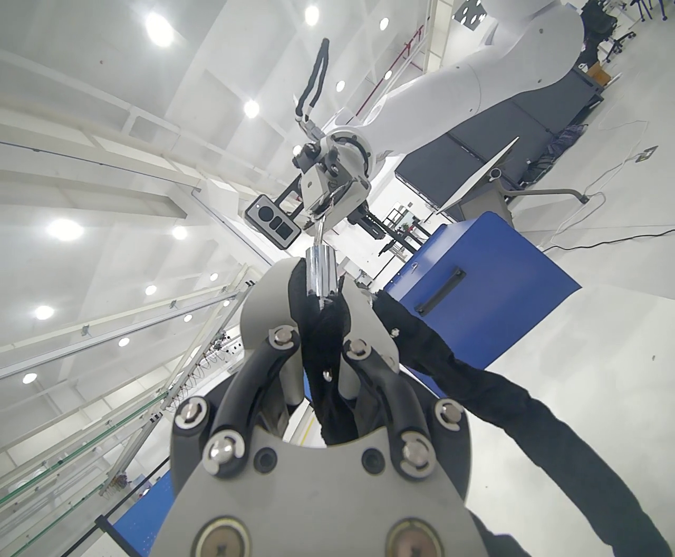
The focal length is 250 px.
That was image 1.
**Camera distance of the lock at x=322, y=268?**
0.13 m

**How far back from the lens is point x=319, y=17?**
4.16 m

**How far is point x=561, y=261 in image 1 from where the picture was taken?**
1.64 m

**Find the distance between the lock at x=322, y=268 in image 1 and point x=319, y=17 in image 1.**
6.16 m

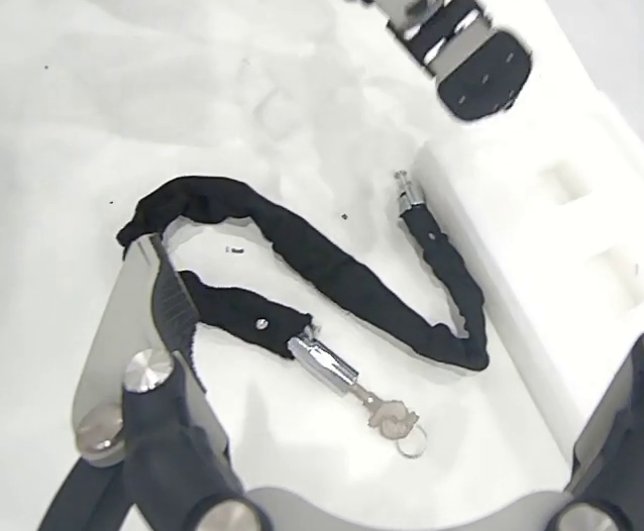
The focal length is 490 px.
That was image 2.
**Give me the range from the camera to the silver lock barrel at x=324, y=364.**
0.33 m

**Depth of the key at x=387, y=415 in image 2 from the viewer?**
0.33 m

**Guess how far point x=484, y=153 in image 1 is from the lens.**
3.45 m

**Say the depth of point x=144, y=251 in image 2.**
0.12 m

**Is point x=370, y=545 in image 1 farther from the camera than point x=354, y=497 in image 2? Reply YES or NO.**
NO

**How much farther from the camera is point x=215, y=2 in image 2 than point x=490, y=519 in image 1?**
0.17 m

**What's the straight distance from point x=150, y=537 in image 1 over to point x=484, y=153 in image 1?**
5.66 m

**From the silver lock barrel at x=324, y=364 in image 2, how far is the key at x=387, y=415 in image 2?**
0.05 m

